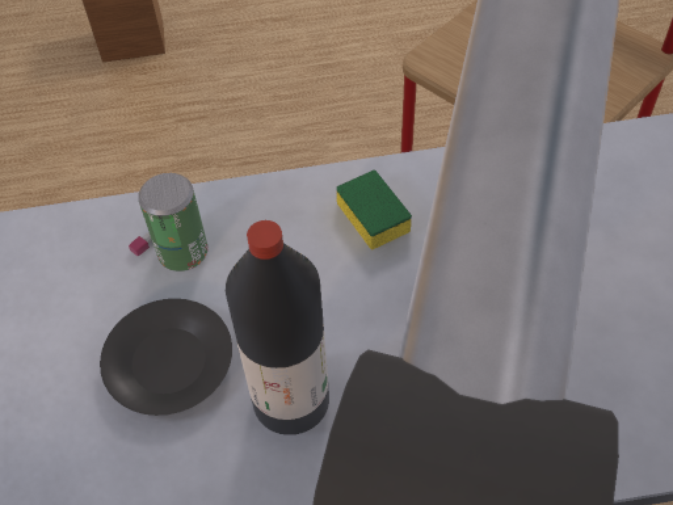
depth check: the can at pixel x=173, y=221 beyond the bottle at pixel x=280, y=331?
Yep.
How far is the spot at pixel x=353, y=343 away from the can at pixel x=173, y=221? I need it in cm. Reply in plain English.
25.7cm
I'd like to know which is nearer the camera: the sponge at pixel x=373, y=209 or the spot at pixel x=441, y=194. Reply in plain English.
The spot at pixel x=441, y=194 is nearer the lens.
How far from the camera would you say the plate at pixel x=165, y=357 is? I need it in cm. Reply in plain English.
The camera is 100.2cm from the plate at pixel x=165, y=357.
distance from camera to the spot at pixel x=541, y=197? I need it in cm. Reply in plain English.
The camera is 40.4cm from the spot at pixel x=541, y=197.
